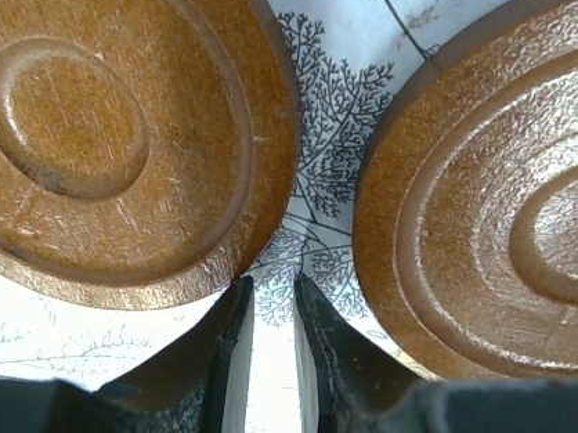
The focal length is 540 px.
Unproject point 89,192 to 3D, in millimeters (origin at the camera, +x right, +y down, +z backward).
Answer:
(-49, -6, -132)

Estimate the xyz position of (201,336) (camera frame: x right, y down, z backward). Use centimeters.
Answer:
(-1.6, 2.2, -9.7)

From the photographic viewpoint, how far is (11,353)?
190mm

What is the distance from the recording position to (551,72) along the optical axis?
96 millimetres

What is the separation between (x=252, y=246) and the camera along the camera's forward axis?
13.4cm

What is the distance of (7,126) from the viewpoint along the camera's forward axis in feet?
0.415

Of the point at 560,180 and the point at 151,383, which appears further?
the point at 560,180

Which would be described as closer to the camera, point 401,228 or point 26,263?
point 401,228

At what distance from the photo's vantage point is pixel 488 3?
3.99 inches

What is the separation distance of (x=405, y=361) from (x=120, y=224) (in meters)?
0.090

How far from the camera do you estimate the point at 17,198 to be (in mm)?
136

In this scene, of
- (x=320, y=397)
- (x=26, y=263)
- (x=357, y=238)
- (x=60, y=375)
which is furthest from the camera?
(x=60, y=375)

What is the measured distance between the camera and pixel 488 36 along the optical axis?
0.096 meters

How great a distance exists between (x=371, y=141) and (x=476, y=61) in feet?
0.093

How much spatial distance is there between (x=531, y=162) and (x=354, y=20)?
1.77 inches

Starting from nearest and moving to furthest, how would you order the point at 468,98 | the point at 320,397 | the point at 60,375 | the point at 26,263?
the point at 320,397
the point at 468,98
the point at 26,263
the point at 60,375

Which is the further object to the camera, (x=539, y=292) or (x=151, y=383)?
(x=539, y=292)

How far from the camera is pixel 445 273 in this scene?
0.126 m

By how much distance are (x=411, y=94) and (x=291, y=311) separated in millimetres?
76

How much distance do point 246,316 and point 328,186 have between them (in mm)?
37

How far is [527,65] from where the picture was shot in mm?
96

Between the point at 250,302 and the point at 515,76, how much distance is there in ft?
0.238

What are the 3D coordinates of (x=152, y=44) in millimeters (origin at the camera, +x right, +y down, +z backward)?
(-27, -34, -107)
